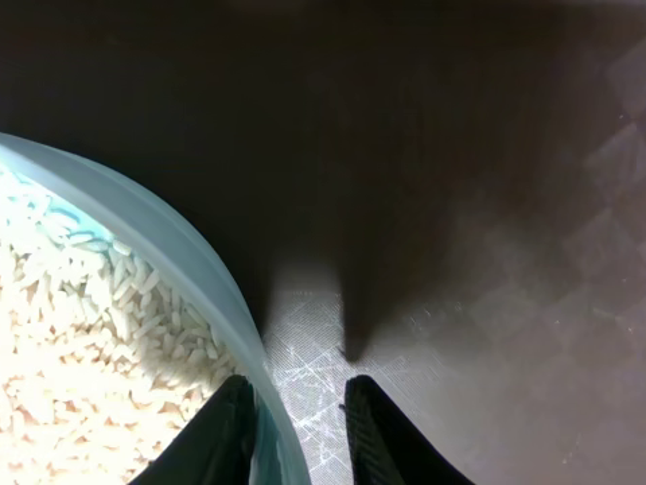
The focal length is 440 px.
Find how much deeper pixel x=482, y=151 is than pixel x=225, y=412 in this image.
It's 0.8 inches deeper.
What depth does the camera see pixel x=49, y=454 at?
Depth: 3.9 inches.
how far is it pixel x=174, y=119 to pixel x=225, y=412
Just about 2.3 inches.
